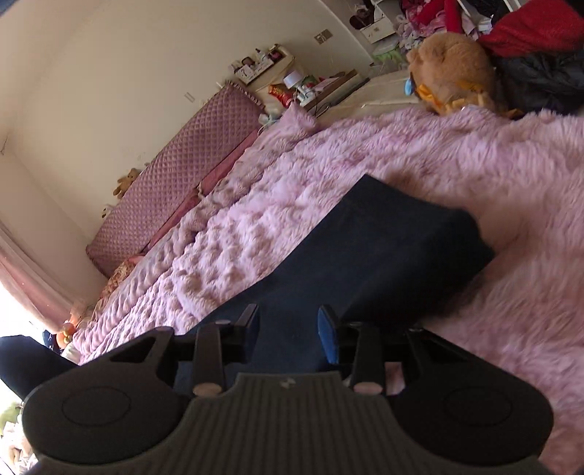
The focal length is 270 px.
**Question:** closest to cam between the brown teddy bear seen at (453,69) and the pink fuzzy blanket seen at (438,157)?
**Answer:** the pink fuzzy blanket

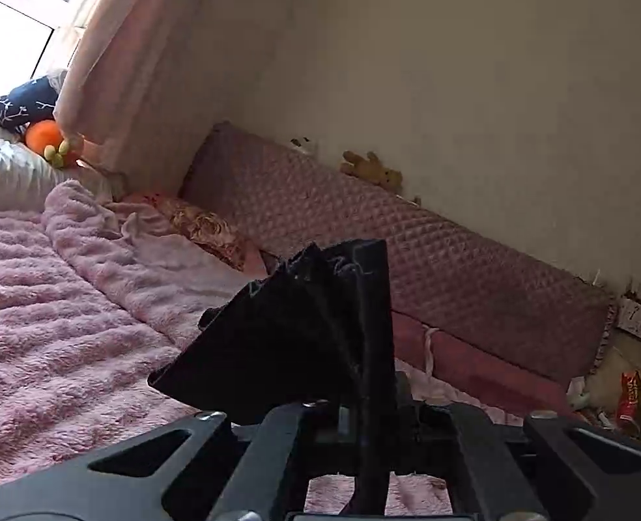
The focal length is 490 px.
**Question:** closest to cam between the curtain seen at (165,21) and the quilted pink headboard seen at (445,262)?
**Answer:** the curtain

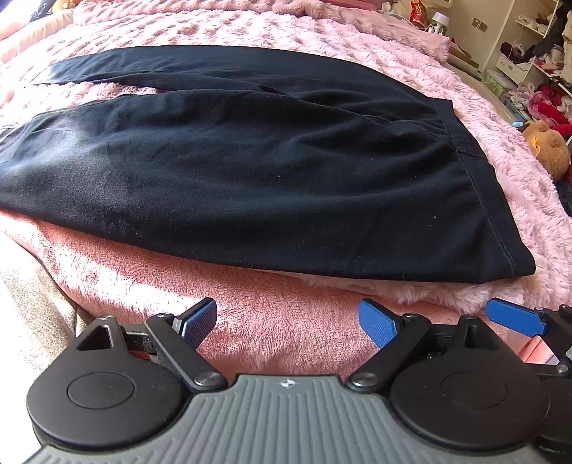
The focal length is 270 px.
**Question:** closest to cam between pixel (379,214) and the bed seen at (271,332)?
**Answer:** the bed seen at (271,332)

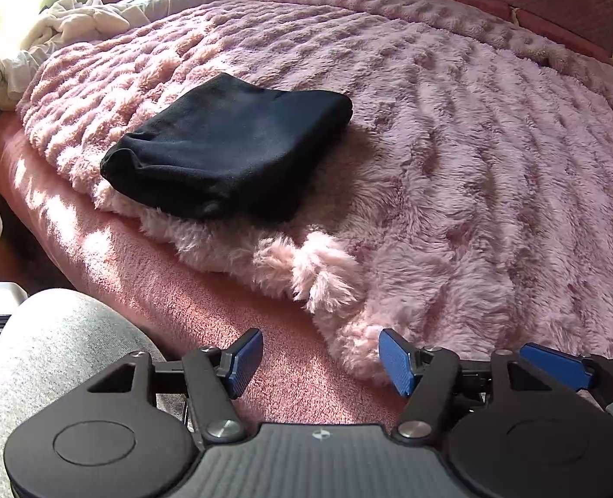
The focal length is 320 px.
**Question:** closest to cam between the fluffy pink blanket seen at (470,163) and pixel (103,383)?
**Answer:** pixel (103,383)

